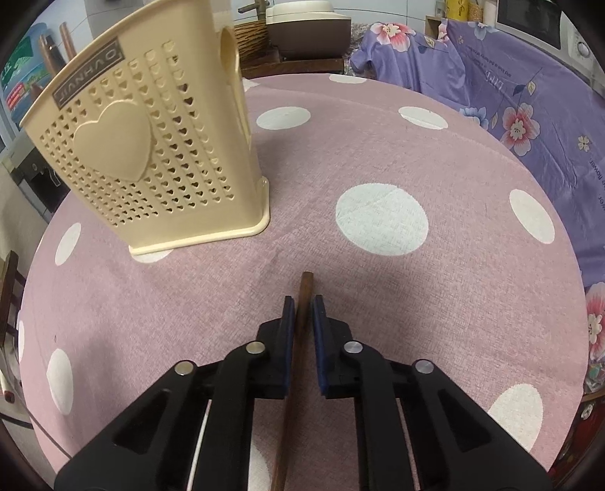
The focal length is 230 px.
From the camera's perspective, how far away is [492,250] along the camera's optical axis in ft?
0.436

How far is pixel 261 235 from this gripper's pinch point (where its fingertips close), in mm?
61

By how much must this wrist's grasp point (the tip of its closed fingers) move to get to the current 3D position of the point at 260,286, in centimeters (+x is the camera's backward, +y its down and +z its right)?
(-1.0, -1.1, -2.7)

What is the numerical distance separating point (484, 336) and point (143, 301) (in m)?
0.233

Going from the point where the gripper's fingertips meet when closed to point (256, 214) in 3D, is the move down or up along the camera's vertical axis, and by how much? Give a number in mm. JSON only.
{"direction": "up", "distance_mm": 56}

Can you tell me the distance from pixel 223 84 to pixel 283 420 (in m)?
0.162

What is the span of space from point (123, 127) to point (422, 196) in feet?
0.669

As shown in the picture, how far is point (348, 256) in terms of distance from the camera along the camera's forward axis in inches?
5.70

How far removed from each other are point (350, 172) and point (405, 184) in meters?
0.048

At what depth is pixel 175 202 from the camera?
0.127 m

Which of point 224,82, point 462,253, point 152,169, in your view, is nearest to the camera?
point 224,82

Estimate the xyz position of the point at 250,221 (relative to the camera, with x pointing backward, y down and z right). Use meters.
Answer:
(-0.155, -0.015, -0.035)

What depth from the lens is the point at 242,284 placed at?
141 millimetres

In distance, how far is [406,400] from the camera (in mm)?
60

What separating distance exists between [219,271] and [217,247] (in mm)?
20

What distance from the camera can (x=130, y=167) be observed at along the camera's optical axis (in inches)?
3.79

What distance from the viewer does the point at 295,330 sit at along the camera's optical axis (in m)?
0.120

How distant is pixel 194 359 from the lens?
0.115 metres

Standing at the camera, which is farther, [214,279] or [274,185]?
[274,185]

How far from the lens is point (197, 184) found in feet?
0.403

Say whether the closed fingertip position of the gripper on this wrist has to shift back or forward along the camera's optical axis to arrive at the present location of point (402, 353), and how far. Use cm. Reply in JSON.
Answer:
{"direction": "back", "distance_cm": 2.2}

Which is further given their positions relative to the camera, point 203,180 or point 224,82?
point 203,180

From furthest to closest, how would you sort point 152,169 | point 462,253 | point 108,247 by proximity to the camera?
point 108,247
point 462,253
point 152,169

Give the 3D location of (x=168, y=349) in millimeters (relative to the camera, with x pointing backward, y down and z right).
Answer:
(-119, 67, -85)

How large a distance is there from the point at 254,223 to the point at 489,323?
17.3 cm

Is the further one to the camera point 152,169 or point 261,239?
point 261,239

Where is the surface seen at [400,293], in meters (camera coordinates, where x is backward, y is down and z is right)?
(-0.126, 0.029, 0.058)
